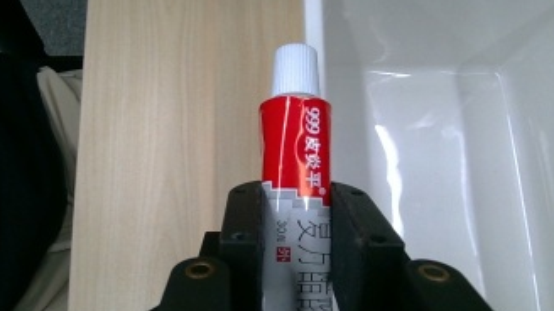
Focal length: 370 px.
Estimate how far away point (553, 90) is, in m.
0.246
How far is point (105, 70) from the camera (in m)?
0.291
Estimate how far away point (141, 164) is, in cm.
27.4
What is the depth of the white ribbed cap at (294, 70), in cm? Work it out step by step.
Physical size: about 1.4 cm
Edge pixels: (274, 70), (316, 70)
Apparent size = 316 - 274 = 42 px
Depth = focal length * physical size / apparent size = 370 * 1.4 / 42 = 12.3 cm
